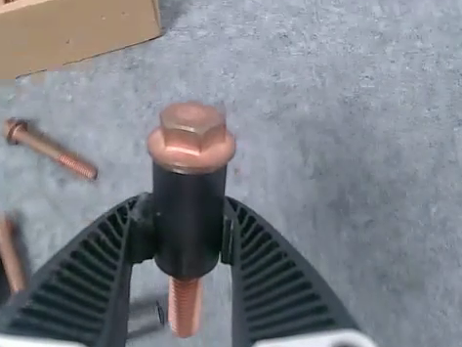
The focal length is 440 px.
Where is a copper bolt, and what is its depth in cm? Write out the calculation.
Location: (18, 133)
Endpoints: (4, 126), (94, 167)
Apparent span = sqrt((94 - 4)^2 + (167 - 126)^2) = 99 px
Real span ≈ 7.0 cm
Distance from the camera = focal length * real span / apparent span = 440 * 7.0 / 99 = 31.1 cm
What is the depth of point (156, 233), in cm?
11.9
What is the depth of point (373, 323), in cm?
25.5
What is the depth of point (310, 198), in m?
0.288
